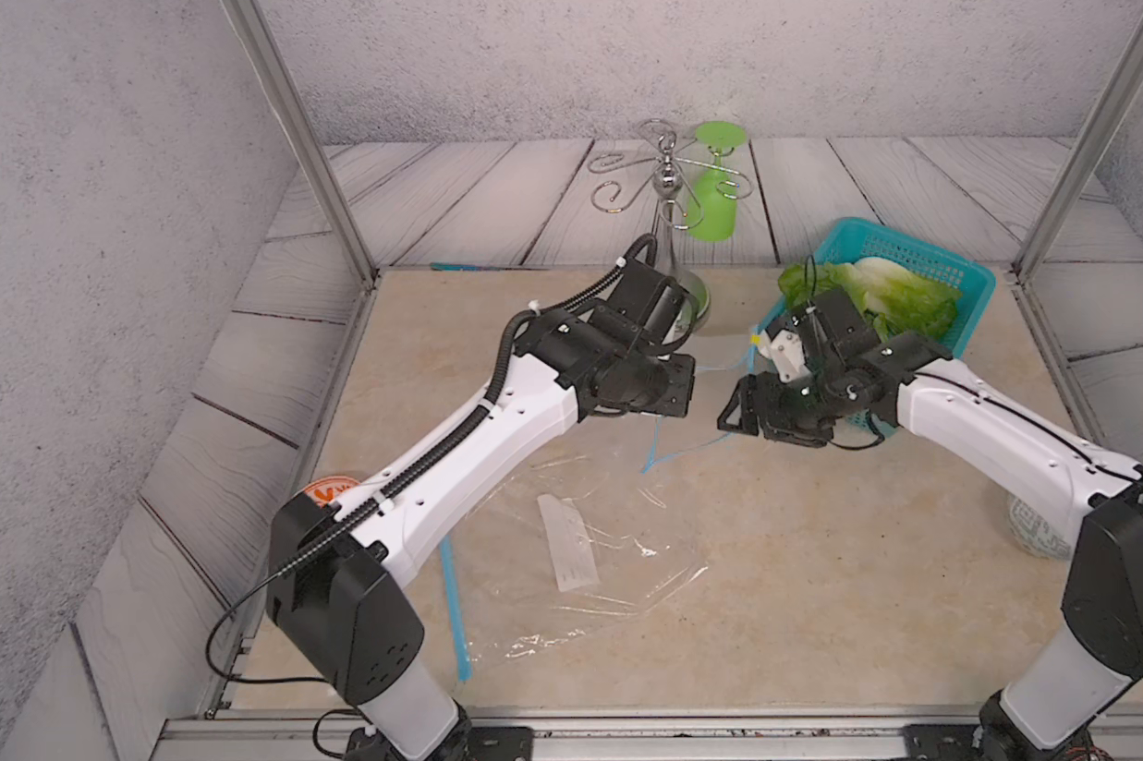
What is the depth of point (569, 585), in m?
0.86
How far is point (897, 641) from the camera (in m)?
0.83
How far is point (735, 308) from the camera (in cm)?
118.6
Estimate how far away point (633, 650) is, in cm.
82.6
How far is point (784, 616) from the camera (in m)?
0.85
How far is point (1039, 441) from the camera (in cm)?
51.7
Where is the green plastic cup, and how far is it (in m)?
(711, 202), 1.083 m
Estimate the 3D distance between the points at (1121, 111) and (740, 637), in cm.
90.2
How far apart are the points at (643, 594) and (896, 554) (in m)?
0.33
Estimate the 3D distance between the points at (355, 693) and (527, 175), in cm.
82.8
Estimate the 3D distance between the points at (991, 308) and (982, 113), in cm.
29.3
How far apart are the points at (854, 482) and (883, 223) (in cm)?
47.7
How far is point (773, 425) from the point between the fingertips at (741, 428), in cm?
11.0
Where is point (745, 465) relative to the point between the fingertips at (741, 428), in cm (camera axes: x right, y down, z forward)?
2.0, 7.2, 12.9
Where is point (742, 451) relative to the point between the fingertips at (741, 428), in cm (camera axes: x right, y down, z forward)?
1.9, 5.5, 15.0
